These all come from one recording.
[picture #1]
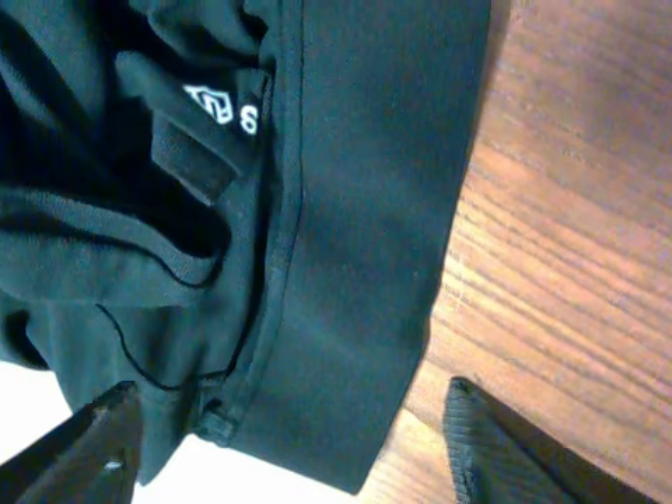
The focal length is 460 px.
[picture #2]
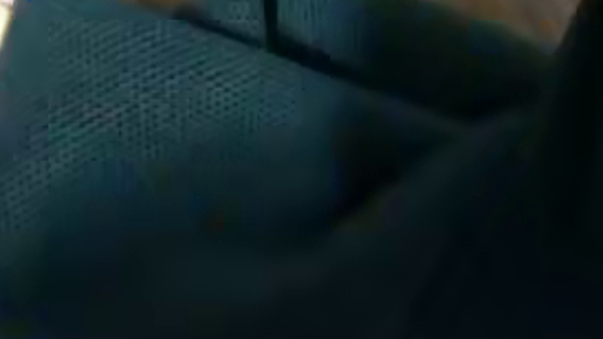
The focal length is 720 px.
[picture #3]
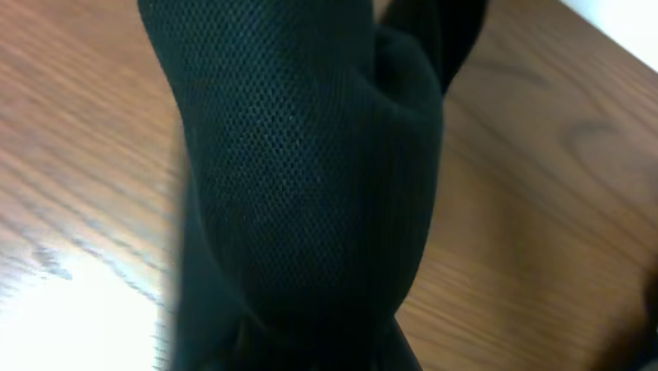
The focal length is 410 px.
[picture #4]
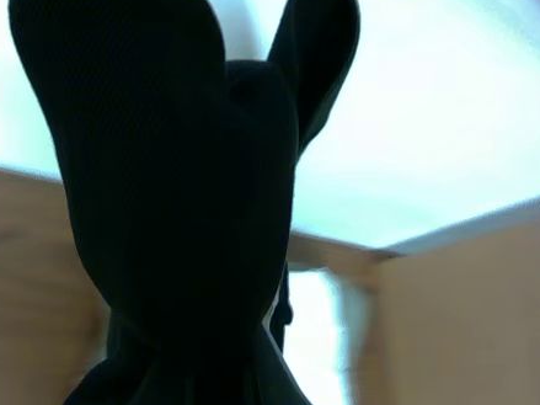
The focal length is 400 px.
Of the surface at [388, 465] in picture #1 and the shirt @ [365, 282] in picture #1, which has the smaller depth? The shirt @ [365, 282] in picture #1.
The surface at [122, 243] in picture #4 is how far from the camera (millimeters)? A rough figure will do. 94 mm.
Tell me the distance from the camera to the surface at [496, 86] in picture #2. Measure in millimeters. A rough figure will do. 106 mm.
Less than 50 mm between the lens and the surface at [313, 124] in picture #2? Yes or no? No.
